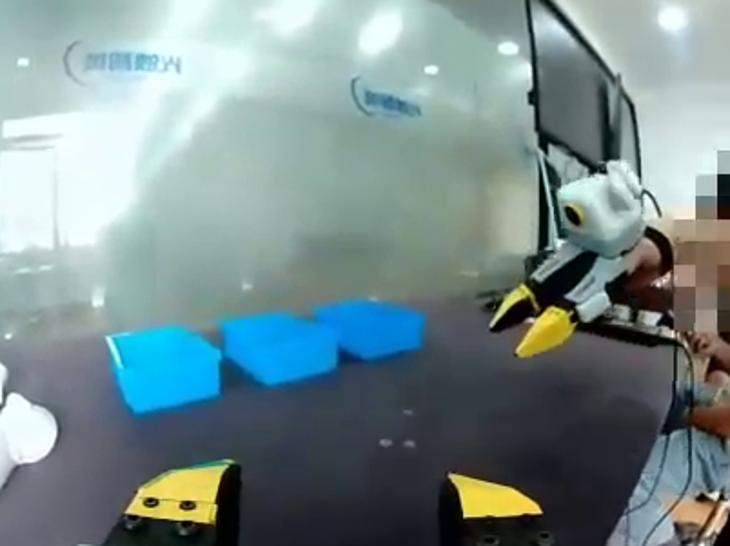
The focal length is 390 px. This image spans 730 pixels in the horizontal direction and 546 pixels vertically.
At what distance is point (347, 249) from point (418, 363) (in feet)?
1.27

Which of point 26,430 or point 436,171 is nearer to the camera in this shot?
point 26,430

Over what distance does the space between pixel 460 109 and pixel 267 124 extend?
63.7 cm

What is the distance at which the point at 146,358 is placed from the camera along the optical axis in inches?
18.29

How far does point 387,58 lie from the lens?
2.983 feet

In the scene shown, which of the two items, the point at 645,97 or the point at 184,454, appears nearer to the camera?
the point at 184,454

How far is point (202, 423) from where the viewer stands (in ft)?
1.18

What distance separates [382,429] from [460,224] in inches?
34.02

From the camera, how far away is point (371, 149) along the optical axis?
0.91 metres

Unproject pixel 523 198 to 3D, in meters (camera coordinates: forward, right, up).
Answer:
(1.351, 0.596, 0.289)

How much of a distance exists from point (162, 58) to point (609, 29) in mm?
2736

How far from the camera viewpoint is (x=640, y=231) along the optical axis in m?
0.30

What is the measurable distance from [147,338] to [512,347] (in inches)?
24.13

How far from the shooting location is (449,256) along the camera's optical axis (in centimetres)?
111.3

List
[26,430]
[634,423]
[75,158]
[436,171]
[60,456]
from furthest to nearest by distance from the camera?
[436,171] > [75,158] > [634,423] > [60,456] > [26,430]

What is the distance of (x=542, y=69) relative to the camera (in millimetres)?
741

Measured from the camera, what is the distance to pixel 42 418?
0.828 feet

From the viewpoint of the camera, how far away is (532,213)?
140.2cm

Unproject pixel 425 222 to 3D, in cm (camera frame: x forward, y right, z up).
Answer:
(103.8, 16.5, 14.0)

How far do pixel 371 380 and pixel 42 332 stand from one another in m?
0.58

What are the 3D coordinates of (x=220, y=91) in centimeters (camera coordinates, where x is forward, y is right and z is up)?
(66.9, -27.8, 36.7)

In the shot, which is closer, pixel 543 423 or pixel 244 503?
pixel 244 503

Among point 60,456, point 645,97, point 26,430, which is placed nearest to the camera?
point 26,430
